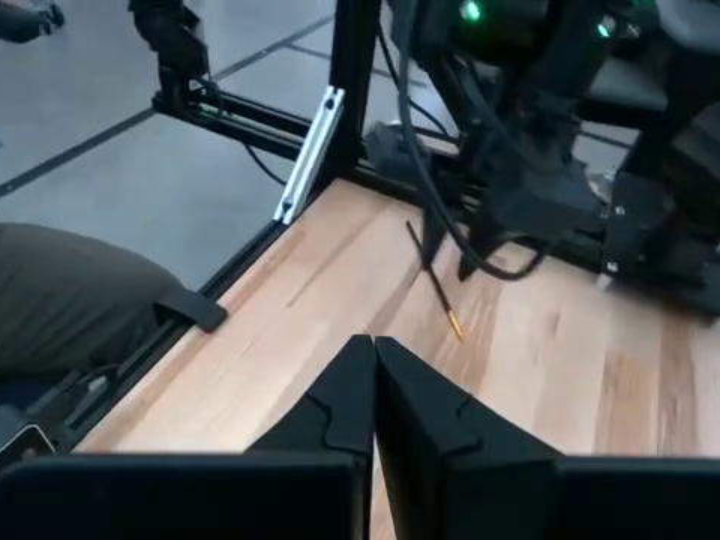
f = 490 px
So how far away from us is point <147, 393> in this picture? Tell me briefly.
0.35 metres from the camera.
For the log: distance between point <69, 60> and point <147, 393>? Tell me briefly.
I get 2.82 metres.
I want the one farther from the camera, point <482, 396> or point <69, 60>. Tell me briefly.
I'd go with point <69, 60>.
